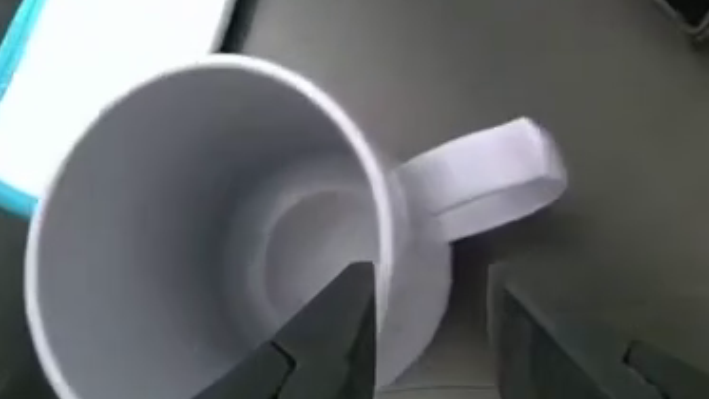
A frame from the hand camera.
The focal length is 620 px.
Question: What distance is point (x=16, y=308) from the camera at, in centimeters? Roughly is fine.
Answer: 26 centimeters

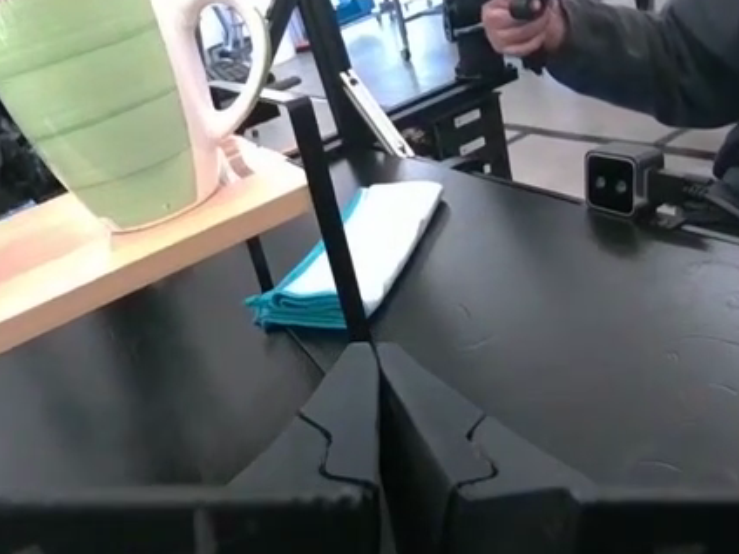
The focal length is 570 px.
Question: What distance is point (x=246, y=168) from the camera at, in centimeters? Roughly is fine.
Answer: 29 centimeters

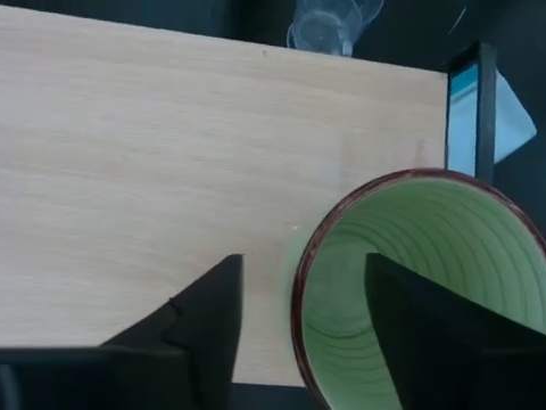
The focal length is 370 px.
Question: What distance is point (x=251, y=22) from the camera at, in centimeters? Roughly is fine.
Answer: 39 centimeters

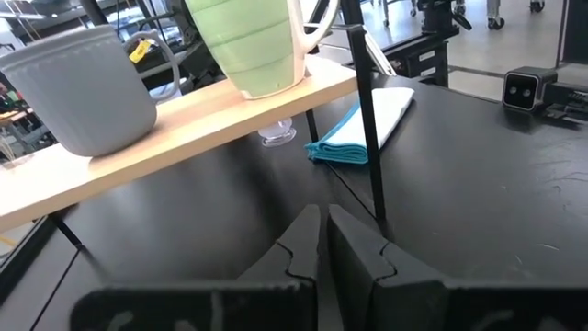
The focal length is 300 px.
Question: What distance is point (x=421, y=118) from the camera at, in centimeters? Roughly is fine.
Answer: 45 centimeters

